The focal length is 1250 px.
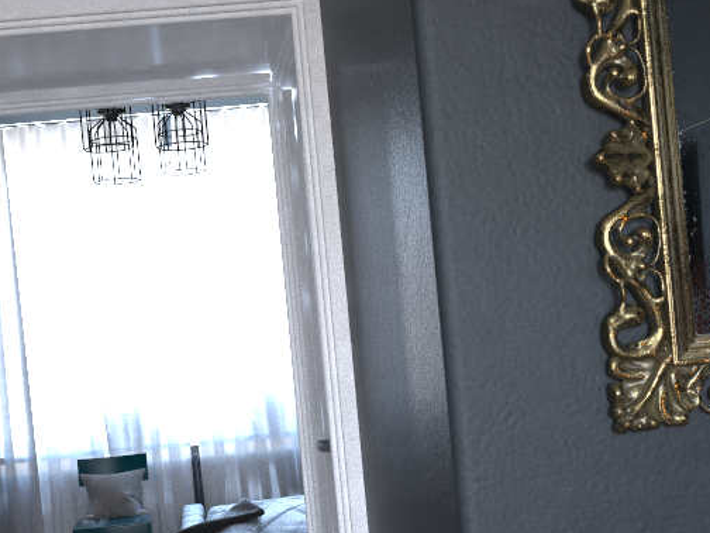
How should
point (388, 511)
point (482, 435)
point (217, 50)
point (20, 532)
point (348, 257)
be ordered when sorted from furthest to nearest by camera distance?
point (20, 532)
point (217, 50)
point (348, 257)
point (388, 511)
point (482, 435)

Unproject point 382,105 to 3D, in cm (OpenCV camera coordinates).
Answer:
(5, -27, 215)

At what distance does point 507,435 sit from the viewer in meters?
1.79

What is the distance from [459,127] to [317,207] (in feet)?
3.67

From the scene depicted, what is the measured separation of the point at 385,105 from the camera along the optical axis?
212cm

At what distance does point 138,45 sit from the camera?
3.32 m

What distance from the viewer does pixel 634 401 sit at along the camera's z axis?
5.85 ft

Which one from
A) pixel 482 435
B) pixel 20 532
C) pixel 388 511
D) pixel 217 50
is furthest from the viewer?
pixel 20 532

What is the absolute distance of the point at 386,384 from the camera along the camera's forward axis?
7.78 ft

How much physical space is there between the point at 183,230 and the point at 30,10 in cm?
460

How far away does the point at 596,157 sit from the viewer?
1764 mm

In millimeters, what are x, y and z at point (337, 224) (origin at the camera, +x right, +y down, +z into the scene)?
(-41, -95, 2883)

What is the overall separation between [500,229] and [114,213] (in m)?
5.75

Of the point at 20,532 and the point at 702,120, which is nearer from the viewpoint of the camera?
the point at 702,120

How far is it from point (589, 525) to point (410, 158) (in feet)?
1.99

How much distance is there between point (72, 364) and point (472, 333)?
19.0ft

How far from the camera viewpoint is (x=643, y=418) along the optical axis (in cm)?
178

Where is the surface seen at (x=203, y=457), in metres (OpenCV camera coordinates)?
(-0.90, 1.13, 7.34)

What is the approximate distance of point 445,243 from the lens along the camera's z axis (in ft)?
5.87

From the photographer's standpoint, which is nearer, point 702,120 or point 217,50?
point 702,120

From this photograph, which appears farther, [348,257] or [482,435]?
[348,257]

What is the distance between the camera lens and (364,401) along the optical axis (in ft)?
8.94

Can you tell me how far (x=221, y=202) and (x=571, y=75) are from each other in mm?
5719
